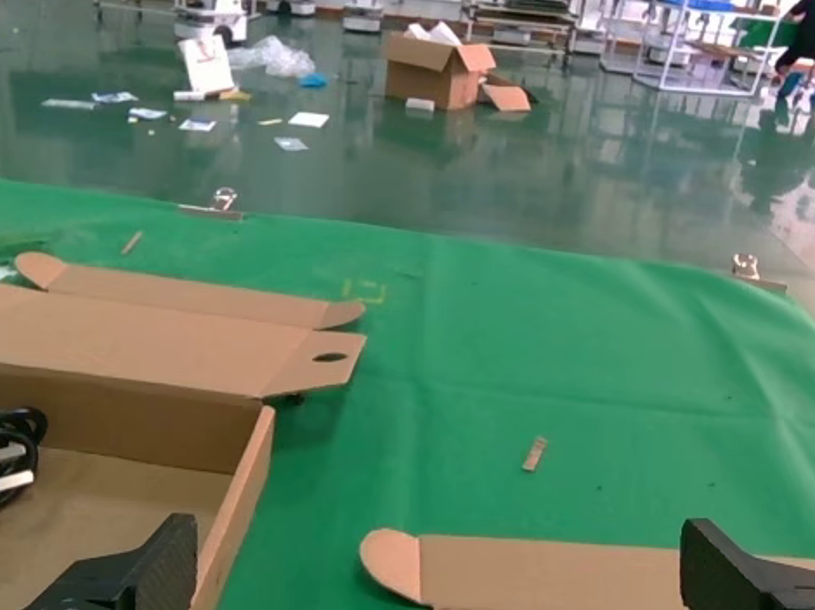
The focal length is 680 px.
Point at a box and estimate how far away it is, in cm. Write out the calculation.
Location: (439, 73)
Edge pixels: (387, 67), (478, 79)
Size in the image = √((478 − 387)² + (79 − 67)²) = 92 px
True size ≈ 55.6 cm
Depth = focal length × true size ÷ size in the image = 680 × 55.6 ÷ 92 = 411.0 cm
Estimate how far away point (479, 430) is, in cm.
46.3
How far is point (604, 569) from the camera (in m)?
0.362
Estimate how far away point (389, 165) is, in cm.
325.3
